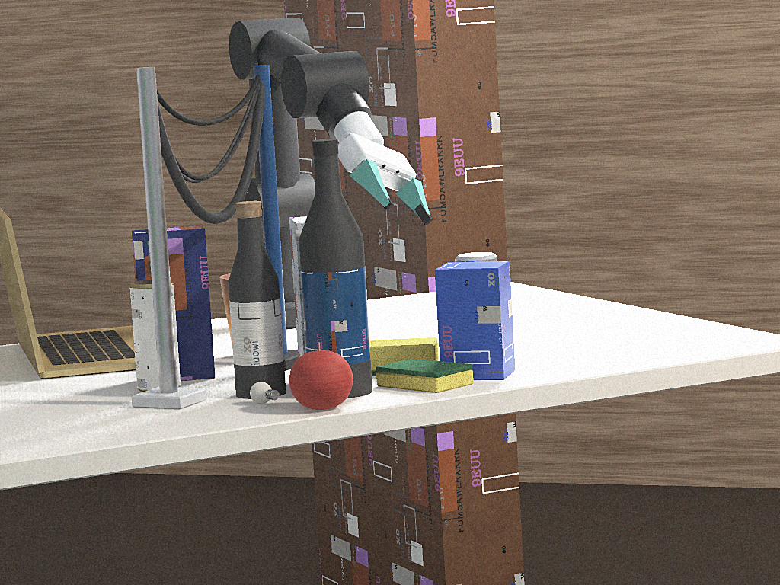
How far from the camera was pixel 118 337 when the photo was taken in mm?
3374

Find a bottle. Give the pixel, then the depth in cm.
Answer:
(334, 273), 285.1 cm

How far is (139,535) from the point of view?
6.236 metres

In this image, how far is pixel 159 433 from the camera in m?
2.722

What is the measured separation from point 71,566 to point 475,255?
3.106 metres

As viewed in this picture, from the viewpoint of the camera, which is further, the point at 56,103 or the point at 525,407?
the point at 56,103

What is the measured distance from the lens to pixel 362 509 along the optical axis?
206.85 inches

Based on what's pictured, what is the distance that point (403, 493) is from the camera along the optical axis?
505.5 cm

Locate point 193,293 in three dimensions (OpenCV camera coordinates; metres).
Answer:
(-0.244, 0.001, 3.048)

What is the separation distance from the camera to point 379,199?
120.53 inches

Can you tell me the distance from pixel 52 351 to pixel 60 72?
12.201 feet

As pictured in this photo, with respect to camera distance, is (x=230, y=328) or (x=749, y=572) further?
(x=749, y=572)

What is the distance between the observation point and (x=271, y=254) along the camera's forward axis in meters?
3.105

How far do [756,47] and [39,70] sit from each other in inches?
80.78

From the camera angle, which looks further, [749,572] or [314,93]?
[749,572]

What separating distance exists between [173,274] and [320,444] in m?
2.411

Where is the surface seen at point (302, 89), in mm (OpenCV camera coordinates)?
(-113, -262, 3161)

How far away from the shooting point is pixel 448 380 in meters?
2.881
